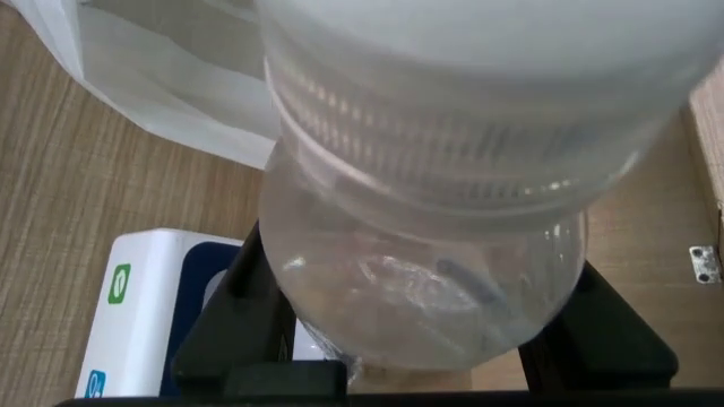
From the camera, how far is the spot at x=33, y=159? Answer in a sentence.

Measured from the camera, the spot at x=33, y=159 is 167mm away.

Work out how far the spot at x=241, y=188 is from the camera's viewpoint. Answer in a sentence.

From the lens, the spot at x=241, y=188 is about 245mm away.

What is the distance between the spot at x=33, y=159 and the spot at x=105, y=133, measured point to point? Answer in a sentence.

distance from the spot at x=33, y=159 to the spot at x=105, y=133 is roughly 33mm

